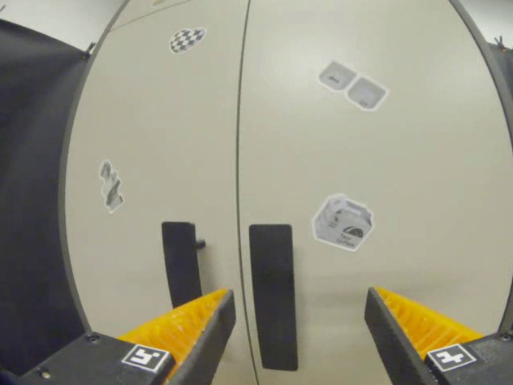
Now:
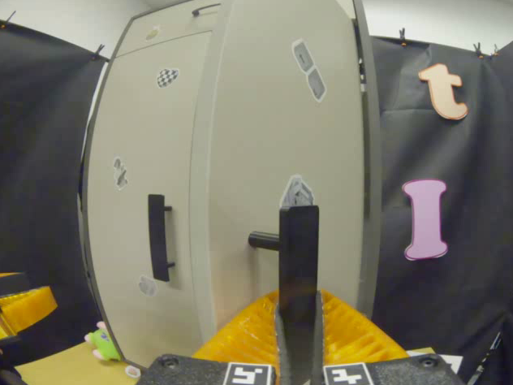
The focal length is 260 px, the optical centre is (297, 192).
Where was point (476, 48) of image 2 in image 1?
[497, 41]
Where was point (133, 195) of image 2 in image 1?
[135, 221]
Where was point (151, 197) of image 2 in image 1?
[168, 226]
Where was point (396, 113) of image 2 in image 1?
hidden
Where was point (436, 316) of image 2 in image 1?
hidden
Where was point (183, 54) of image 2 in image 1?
[208, 12]
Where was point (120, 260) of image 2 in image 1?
[126, 318]
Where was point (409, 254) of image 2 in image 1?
hidden
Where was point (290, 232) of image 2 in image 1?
moved
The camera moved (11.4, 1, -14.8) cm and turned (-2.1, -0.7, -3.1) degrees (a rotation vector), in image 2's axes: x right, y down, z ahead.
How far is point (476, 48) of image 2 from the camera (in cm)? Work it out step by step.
In image 1: (497, 41)
Lens distortion: too large to triangulate
Depth ≈ 83.7 cm
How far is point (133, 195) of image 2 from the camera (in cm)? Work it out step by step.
In image 1: (135, 221)
Lens distortion: too large to triangulate
Depth ≈ 37.8 cm
